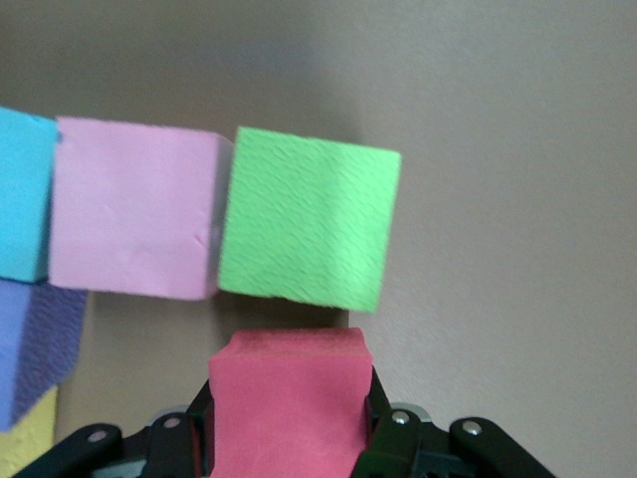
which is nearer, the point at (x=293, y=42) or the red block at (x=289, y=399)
the red block at (x=289, y=399)
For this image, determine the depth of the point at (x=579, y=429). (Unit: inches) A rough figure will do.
approximately 8 inches
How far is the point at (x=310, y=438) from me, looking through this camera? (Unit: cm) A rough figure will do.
approximately 14 centimetres
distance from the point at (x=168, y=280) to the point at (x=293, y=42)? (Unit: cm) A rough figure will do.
approximately 13 centimetres
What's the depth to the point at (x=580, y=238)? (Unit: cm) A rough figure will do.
approximately 20 centimetres
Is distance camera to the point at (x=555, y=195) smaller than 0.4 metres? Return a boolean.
true
